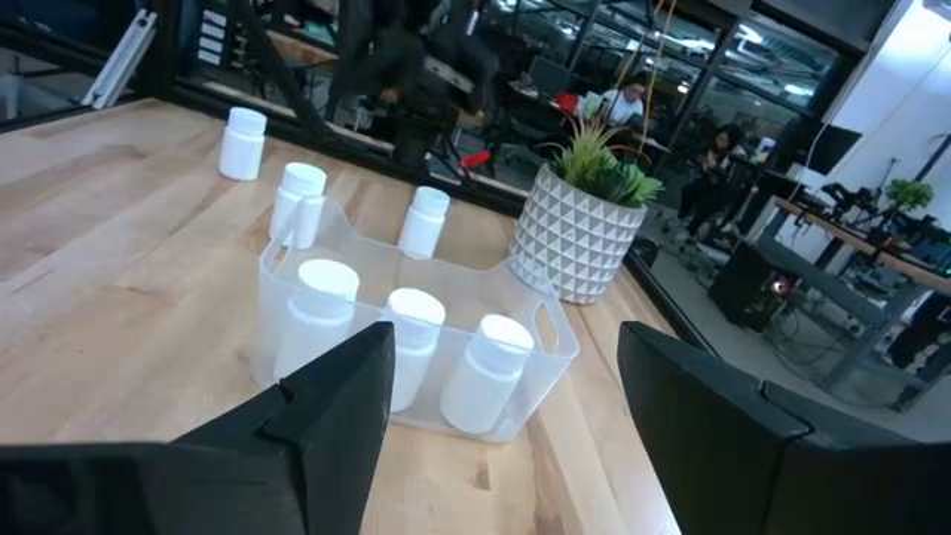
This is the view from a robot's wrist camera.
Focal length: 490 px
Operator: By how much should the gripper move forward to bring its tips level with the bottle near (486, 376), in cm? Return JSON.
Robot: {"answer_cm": 15.2}
